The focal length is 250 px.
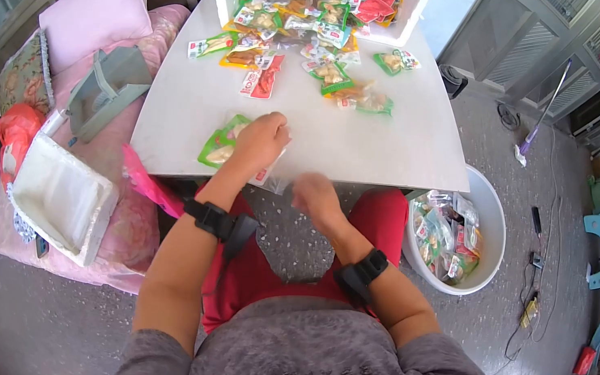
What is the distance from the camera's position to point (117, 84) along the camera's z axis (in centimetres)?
55.0

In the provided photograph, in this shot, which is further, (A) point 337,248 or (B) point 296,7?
(B) point 296,7

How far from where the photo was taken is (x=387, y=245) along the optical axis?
0.47 meters

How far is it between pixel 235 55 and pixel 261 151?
35.6 centimetres

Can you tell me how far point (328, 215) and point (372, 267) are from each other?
0.10m

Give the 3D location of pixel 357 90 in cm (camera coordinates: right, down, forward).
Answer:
(12.5, -21.9, 51.5)

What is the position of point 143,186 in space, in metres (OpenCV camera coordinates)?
(-0.331, -0.009, 0.451)

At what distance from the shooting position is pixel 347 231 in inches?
14.59

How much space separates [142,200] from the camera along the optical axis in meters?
0.57

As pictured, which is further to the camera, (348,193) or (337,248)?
(348,193)

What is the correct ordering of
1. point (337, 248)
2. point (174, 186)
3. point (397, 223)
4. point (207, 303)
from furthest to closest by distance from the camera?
point (174, 186) → point (397, 223) → point (207, 303) → point (337, 248)

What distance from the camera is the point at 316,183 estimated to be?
0.39 m

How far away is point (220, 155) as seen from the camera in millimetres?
446

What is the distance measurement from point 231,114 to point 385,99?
13.52 inches

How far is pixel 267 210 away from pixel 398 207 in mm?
535

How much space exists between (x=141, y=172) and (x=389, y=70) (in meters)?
0.64

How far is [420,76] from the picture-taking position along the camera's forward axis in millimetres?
584

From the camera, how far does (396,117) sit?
52.3 centimetres

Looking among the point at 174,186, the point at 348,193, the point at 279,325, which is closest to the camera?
the point at 279,325

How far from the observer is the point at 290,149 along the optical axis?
47.7 centimetres

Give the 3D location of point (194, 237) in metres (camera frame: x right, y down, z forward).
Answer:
(-0.133, 0.061, 0.286)

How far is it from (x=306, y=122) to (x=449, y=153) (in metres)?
0.34
